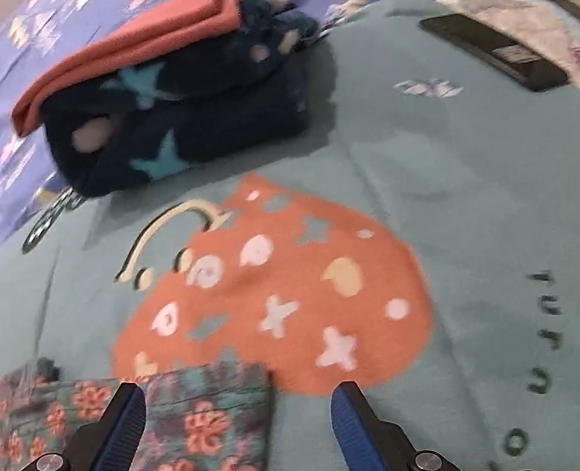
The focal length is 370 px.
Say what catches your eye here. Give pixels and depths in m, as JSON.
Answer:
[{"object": "black phone", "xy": [492, 51], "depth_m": 0.285}, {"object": "navy star-print fleece", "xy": [177, 127], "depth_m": 0.235}, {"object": "pink garment", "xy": [140, 30], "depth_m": 0.201}]

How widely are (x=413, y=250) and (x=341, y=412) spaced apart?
78 mm

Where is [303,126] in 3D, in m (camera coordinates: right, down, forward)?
(0.010, -0.070, 0.234)

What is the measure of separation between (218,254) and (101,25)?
0.811 metres

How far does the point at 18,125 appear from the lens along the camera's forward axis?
224 mm

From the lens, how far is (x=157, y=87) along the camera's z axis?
22.1 centimetres

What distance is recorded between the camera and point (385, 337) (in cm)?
13.1

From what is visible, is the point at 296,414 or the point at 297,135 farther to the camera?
the point at 297,135

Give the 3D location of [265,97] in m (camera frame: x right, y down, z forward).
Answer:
(-0.014, -0.089, 0.228)

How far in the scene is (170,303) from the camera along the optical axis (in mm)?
178

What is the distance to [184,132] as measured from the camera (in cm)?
23.5

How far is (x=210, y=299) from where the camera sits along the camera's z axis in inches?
6.65

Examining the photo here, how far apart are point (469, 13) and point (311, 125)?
30.2 centimetres

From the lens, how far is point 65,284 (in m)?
0.238

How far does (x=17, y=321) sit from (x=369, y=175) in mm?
287

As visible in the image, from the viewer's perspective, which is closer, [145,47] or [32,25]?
[145,47]

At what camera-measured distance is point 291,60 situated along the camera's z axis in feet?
0.824

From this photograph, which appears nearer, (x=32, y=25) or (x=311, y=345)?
(x=311, y=345)
